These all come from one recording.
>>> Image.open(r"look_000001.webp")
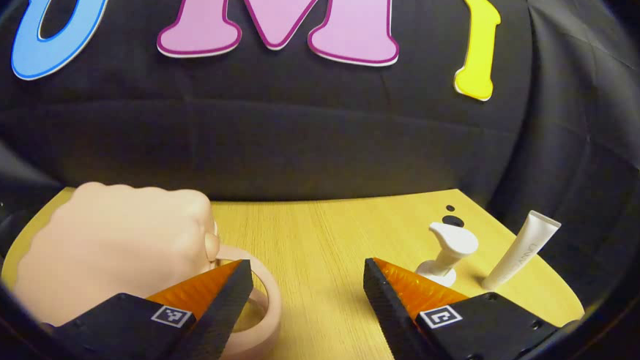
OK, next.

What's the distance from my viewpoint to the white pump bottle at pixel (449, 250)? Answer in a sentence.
The distance from the camera to the white pump bottle at pixel (449, 250) is 17.5 centimeters.

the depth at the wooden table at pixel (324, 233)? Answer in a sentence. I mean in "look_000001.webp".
The camera is separated from the wooden table at pixel (324, 233) by 39.9 centimeters.

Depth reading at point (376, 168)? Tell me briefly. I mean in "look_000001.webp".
Along the camera's viewing axis, point (376, 168) is 49.0 centimeters out.

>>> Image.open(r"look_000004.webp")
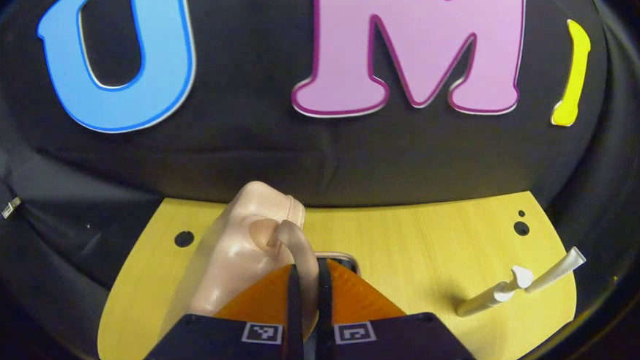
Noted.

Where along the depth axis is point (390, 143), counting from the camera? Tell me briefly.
The camera sees point (390, 143) at a depth of 33.2 centimeters.

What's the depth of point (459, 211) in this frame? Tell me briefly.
The distance from the camera to point (459, 211) is 51.4 centimeters.

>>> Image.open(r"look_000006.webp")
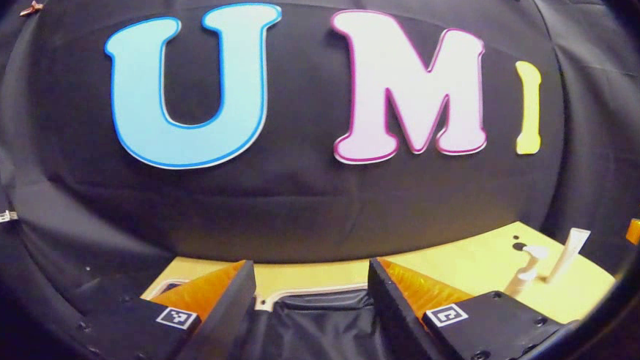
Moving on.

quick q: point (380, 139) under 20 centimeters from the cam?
No

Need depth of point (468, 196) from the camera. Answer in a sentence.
From the viewpoint of this photo, point (468, 196) is 50.6 centimeters away.

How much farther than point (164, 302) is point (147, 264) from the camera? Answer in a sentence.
How much farther point (147, 264) is than point (164, 302) from the camera: 41.4 centimeters.

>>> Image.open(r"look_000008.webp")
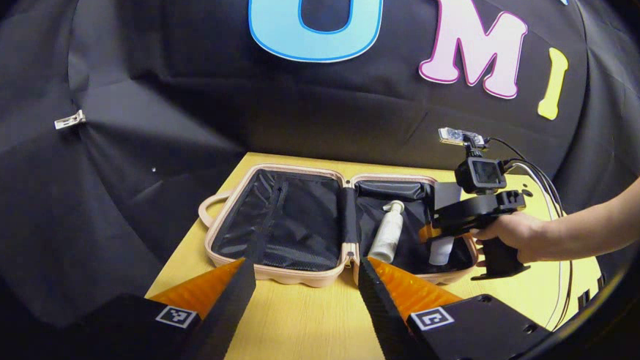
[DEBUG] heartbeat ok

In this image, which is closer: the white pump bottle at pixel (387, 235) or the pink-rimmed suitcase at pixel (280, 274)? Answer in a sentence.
In the depth comparison of the white pump bottle at pixel (387, 235) and the pink-rimmed suitcase at pixel (280, 274), the closer one is the pink-rimmed suitcase.

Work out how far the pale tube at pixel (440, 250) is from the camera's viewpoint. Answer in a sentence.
The z-distance from the camera to the pale tube at pixel (440, 250) is 31.1 centimeters.

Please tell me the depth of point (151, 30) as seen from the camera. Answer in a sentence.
From the look of it, point (151, 30) is 34.6 centimeters from the camera.

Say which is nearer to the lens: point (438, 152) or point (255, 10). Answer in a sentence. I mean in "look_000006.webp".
Weighing point (438, 152) against point (255, 10) for camera distance, the nearer is point (255, 10).

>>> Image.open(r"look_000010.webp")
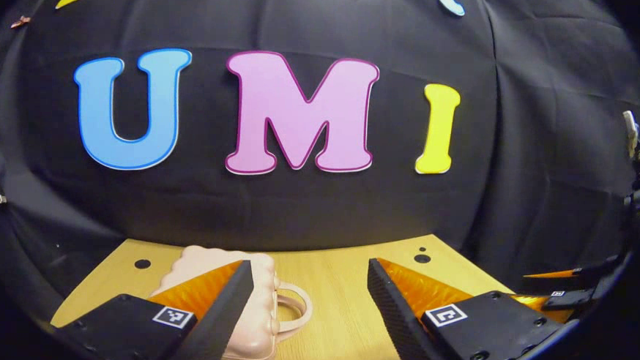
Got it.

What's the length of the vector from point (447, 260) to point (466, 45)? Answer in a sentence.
In the real scene, point (447, 260) and point (466, 45) are separated by 81.3 centimeters, point to point.

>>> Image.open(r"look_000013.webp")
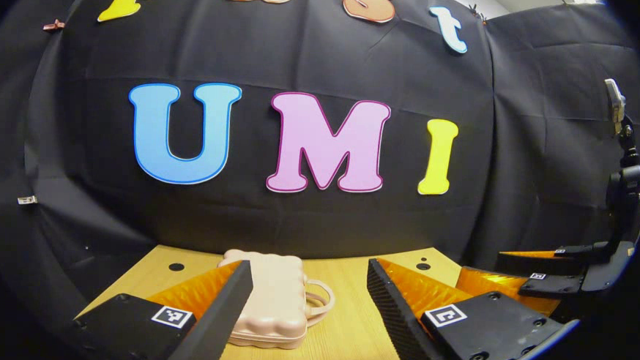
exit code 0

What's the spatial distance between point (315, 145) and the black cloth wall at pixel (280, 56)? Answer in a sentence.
The black cloth wall at pixel (280, 56) lies at a distance from point (315, 145) of about 31.0 centimeters.

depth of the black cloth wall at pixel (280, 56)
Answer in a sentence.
The black cloth wall at pixel (280, 56) has a depth from the camera of 56.8 centimeters.

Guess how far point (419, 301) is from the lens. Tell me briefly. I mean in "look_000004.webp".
Point (419, 301) has a depth from the camera of 35.3 centimeters.

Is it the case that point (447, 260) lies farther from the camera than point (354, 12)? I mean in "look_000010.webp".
Yes

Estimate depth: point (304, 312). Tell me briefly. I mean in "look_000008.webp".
Point (304, 312) has a depth from the camera of 31.8 centimeters.

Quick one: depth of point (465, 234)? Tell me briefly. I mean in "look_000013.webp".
Point (465, 234) has a depth from the camera of 94.6 centimeters.

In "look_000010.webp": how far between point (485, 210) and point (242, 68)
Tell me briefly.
Straight-line distance, point (485, 210) to point (242, 68): 103.9 centimeters.

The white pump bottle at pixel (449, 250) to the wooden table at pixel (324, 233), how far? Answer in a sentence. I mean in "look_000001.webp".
The 3D distance between the white pump bottle at pixel (449, 250) and the wooden table at pixel (324, 233) comes to 24.9 centimeters.

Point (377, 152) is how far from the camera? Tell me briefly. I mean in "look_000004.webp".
The depth of point (377, 152) is 34.9 centimeters.

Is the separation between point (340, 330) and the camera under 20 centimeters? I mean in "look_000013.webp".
No

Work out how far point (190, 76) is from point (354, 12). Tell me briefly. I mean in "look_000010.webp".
As the crow flies, point (190, 76) to point (354, 12) is 43.4 centimeters.

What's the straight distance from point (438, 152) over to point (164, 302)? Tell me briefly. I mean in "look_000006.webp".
Point (438, 152) and point (164, 302) are 49.9 centimeters apart.

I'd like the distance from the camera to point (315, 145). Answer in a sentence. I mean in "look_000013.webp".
Seen from the camera, point (315, 145) lies at a depth of 64.7 centimeters.

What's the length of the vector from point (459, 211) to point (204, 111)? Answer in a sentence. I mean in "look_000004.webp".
Measured in 3D, the distance from point (459, 211) to point (204, 111) is 59.2 centimeters.

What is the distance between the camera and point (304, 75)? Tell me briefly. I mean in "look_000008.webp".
The camera sees point (304, 75) at a depth of 48.0 centimeters.

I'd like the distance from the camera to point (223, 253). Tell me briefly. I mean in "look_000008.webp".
From the lens, point (223, 253) is about 35.1 centimeters away.

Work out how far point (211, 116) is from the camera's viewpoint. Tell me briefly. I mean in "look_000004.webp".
Point (211, 116) lies at roughly 27.6 centimeters from the camera.

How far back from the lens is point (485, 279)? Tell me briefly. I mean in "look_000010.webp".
The image puts point (485, 279) at a depth of 52.3 centimeters.

